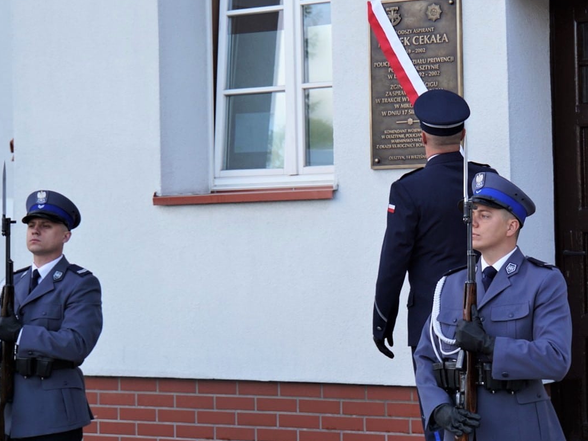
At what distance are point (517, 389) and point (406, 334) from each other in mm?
2117

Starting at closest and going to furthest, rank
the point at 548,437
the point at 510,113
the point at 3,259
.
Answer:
the point at 548,437 < the point at 510,113 < the point at 3,259

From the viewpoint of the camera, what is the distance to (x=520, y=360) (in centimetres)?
341

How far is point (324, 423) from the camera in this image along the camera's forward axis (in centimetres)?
586

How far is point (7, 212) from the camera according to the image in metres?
4.92

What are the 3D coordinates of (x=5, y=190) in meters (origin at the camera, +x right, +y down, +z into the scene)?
(-1.32, -0.14, 4.85)

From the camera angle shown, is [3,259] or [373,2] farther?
[3,259]

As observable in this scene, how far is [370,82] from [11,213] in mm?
2043

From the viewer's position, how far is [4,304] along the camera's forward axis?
4556 millimetres

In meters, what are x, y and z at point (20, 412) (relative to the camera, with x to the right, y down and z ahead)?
(-1.17, 0.82, 4.51)

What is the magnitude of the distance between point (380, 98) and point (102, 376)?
2393mm

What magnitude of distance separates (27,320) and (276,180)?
84.3 inches

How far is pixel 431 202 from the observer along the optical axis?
174 inches

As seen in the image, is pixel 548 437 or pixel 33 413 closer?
pixel 548 437

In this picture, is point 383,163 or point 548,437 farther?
point 383,163

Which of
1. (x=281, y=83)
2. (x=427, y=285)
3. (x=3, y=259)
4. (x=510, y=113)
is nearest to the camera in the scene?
(x=427, y=285)

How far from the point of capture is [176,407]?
624 centimetres

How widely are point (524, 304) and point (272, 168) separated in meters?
3.06

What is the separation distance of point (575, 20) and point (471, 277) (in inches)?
105

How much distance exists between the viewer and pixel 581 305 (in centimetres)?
567

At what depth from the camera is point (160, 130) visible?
20.7ft

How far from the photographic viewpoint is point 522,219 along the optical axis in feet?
12.3

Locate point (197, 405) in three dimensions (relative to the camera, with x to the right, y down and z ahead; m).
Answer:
(-0.57, 1.09, 6.19)
